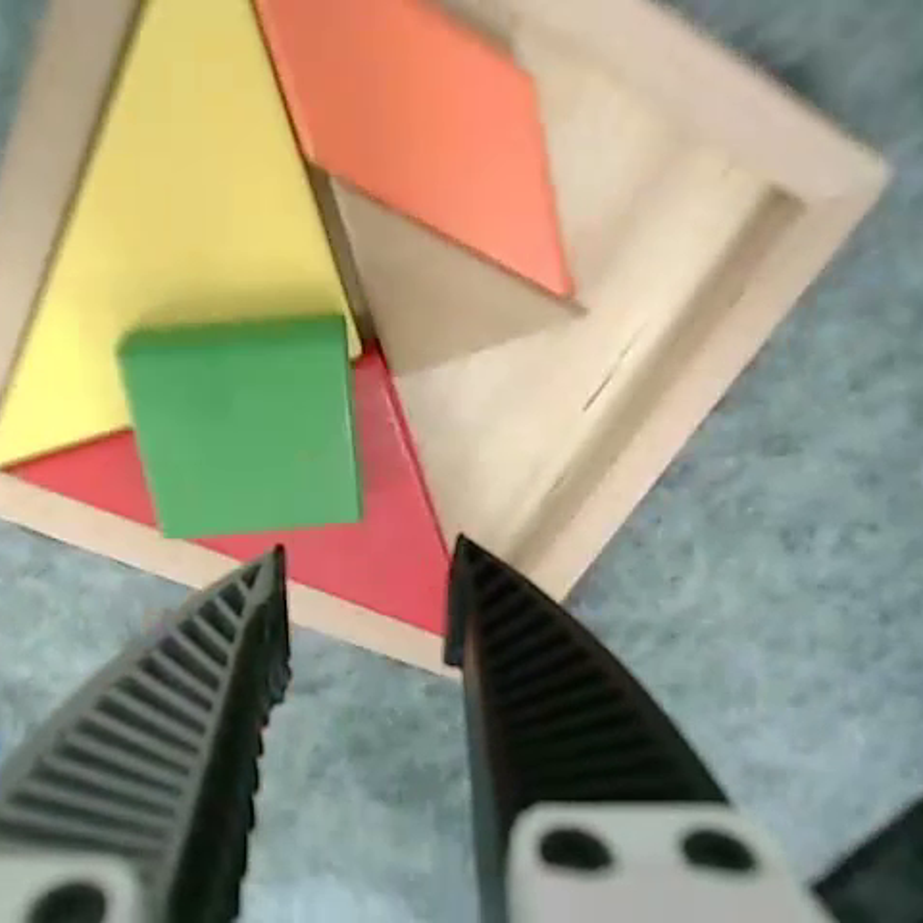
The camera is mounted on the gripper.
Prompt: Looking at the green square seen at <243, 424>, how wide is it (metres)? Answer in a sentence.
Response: The width across the green square seen at <243, 424> works out to 0.033 metres.

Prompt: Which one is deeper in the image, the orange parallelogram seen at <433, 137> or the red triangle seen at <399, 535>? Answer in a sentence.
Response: Measured from the camera, the farther of the red triangle seen at <399, 535> and the orange parallelogram seen at <433, 137> is the red triangle.

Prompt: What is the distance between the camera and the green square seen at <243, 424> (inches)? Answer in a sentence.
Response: The green square seen at <243, 424> is at a depth of 5.2 inches.

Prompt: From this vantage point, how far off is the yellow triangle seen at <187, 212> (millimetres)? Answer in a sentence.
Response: From the viewpoint of this photo, the yellow triangle seen at <187, 212> is 117 millimetres away.

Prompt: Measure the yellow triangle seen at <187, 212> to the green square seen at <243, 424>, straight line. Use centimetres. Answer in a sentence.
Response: The green square seen at <243, 424> lies at a distance from the yellow triangle seen at <187, 212> of about 3.2 centimetres.

